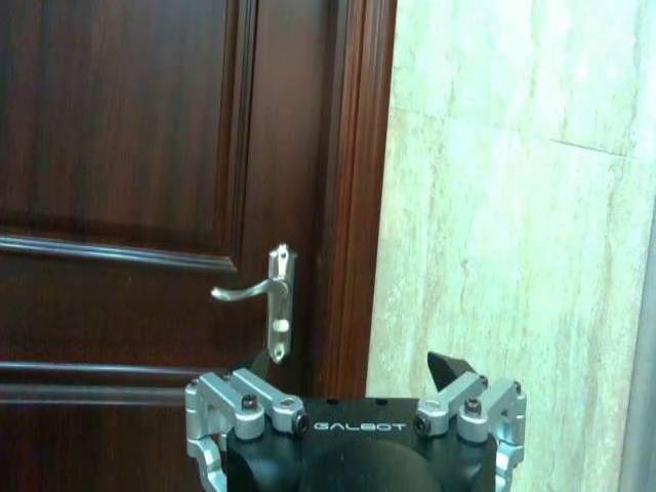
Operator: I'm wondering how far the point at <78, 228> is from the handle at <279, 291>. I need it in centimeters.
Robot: 29.8 centimeters
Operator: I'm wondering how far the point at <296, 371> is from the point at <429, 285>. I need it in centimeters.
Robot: 23.7 centimeters
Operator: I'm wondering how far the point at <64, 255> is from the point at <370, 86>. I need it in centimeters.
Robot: 47.0 centimeters
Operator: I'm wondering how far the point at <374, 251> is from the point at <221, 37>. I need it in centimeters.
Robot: 33.7 centimeters
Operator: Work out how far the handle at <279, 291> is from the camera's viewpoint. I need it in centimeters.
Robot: 50.6 centimeters
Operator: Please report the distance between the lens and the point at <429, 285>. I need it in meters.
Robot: 0.495 meters
